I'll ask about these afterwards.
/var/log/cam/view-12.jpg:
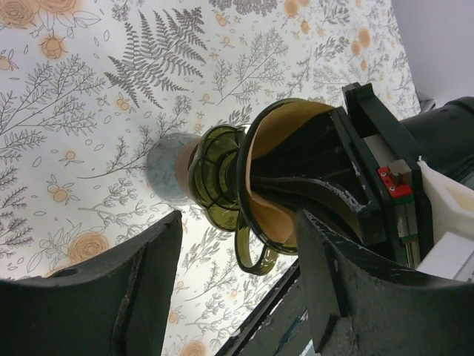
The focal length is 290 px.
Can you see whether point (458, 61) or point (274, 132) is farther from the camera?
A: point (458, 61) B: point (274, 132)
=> A
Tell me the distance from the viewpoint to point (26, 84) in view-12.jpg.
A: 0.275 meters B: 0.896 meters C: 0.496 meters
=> A
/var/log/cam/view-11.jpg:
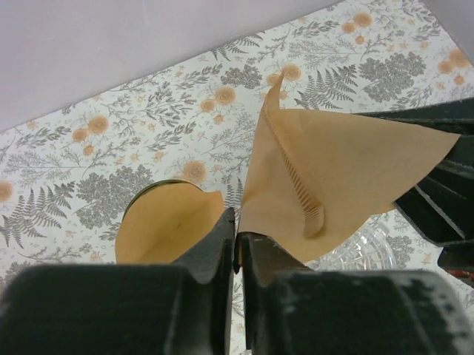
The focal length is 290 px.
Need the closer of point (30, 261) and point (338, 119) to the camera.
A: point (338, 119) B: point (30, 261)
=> A
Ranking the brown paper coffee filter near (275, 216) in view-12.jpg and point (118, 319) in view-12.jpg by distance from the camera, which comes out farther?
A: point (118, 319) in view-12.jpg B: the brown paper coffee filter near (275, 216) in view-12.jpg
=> B
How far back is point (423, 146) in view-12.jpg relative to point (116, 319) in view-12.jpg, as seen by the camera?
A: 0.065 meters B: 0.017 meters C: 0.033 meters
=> A
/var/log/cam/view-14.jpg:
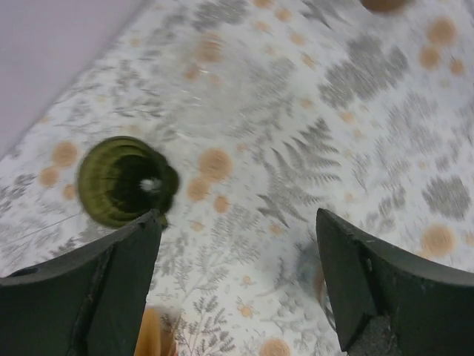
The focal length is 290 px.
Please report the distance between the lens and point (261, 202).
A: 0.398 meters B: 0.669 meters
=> A
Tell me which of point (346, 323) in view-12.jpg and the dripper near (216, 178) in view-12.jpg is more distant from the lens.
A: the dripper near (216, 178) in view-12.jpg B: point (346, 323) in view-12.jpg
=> A
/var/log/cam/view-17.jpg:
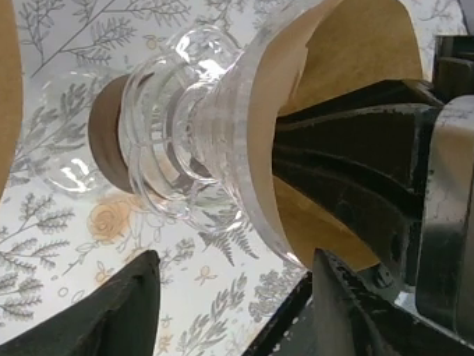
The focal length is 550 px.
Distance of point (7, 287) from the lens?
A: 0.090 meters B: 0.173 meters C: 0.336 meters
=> C
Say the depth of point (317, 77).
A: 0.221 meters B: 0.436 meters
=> A
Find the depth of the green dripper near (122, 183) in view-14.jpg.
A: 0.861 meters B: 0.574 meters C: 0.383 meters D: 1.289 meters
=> C
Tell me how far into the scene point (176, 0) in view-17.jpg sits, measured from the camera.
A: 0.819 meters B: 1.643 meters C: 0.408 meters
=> C
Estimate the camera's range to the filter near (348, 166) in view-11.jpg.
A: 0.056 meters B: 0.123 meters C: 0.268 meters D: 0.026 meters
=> B
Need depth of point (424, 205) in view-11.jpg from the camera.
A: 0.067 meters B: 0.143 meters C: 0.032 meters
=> B
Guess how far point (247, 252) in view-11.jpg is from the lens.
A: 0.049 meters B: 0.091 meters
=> B
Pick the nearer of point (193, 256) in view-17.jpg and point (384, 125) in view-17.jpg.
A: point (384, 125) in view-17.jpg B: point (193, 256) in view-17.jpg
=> A
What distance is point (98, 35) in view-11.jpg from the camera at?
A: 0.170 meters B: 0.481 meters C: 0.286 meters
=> B
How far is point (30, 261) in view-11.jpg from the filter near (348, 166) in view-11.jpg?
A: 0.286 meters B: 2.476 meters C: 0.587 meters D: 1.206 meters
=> C
